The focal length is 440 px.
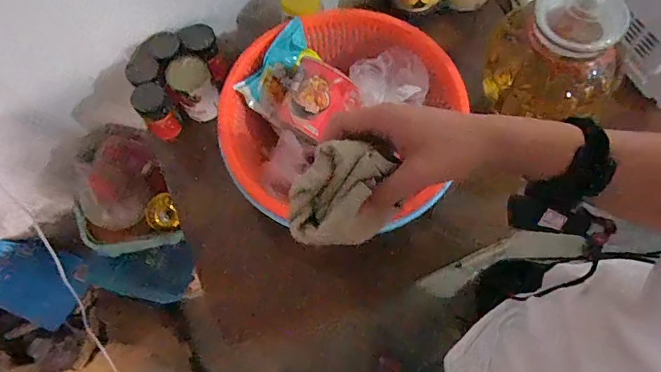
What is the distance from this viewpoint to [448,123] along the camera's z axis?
37.8cm

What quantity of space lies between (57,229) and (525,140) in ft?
3.909

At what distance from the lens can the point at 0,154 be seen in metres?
0.943

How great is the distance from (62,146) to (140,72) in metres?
0.316

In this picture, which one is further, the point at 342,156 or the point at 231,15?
the point at 231,15

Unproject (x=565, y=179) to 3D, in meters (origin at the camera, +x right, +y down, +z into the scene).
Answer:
(0.203, -0.006, 0.382)

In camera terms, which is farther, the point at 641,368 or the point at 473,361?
the point at 473,361

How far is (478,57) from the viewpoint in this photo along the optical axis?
1036mm

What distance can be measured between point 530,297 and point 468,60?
0.664m

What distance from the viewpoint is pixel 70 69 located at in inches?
32.84

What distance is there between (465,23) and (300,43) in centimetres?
42.4

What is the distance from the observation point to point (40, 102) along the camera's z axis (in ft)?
2.734

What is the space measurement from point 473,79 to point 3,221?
124.3 centimetres

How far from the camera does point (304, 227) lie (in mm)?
362

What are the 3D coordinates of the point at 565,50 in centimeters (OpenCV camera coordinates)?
(32.1, -18.4, 60.2)

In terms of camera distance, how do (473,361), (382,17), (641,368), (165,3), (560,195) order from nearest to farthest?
1. (641,368)
2. (560,195)
3. (473,361)
4. (382,17)
5. (165,3)

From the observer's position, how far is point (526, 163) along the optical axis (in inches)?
15.07

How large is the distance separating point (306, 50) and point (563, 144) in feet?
1.666

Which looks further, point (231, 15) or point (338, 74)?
point (231, 15)

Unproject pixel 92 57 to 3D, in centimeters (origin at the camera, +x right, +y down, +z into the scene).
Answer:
(-45.4, -24.4, 84.0)

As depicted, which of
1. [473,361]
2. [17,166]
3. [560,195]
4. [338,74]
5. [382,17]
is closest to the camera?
[560,195]

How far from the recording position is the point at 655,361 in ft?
0.929

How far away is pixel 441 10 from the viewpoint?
93.9 centimetres
